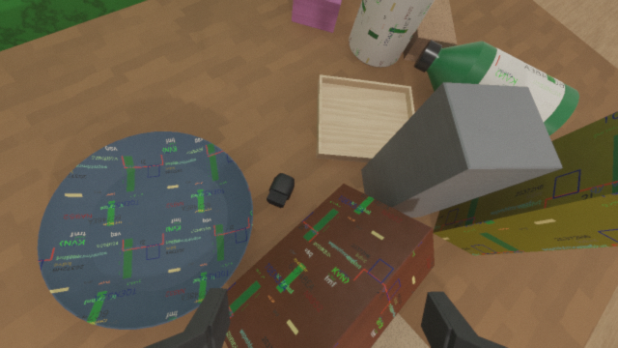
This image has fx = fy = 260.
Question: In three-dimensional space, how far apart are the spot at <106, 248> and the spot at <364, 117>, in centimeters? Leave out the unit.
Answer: 25.9

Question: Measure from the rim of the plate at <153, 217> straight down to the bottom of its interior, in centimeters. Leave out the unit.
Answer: 1.5

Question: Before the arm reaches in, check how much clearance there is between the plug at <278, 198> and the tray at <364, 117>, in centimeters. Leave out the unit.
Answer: 3.6

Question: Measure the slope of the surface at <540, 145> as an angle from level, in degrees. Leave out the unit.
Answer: 0

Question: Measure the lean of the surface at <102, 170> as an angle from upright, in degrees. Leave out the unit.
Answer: 55

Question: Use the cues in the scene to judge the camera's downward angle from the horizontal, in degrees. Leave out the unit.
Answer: 68

